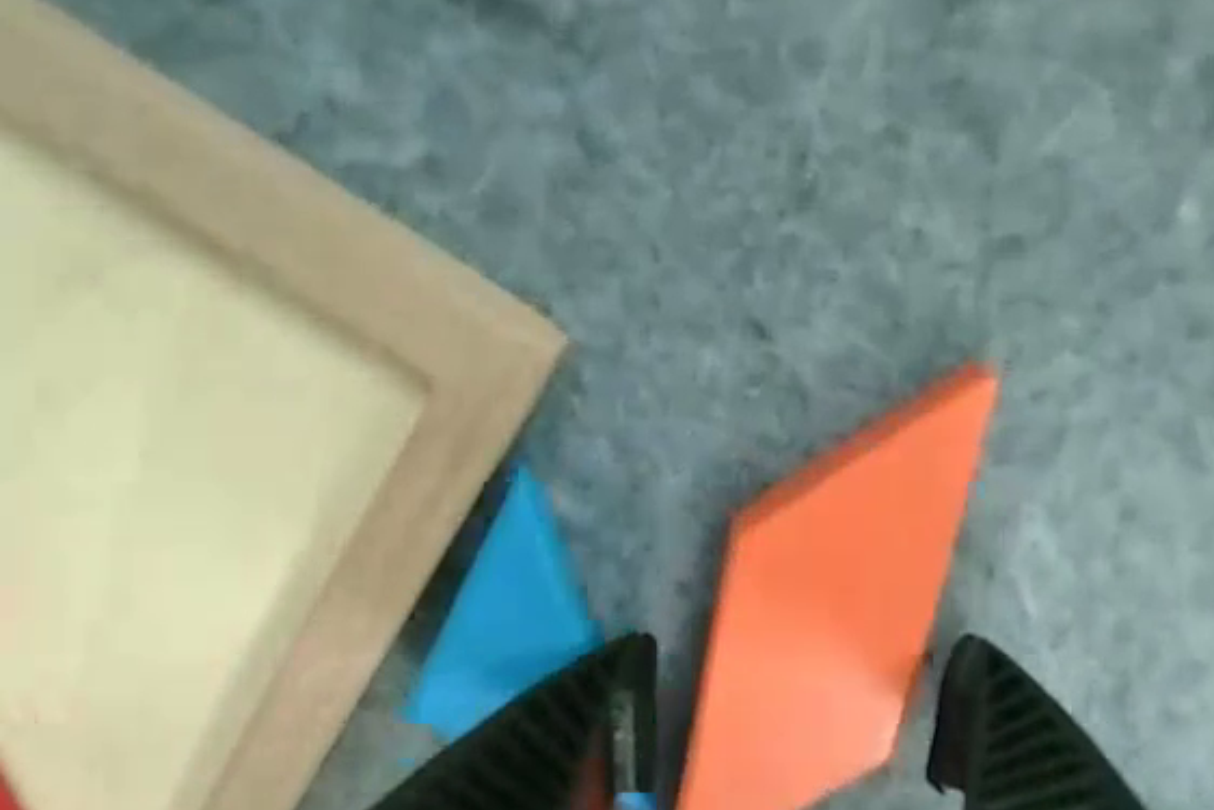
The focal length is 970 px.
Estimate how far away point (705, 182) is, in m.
0.109
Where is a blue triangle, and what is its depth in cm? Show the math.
Pixel: (504, 614)
Opposite edges: (460, 590), (587, 649)
Size in the image = sqrt((587 - 460)^2 + (649 - 590)^2) = 140 px
Real size ≈ 1.7 cm
Distance = focal length * real size / size in the image = 970 * 1.7 / 140 = 11.8 cm
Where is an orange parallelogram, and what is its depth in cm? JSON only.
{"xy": [830, 610], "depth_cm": 11.6}
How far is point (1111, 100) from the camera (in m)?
0.106
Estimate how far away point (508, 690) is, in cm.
12.0
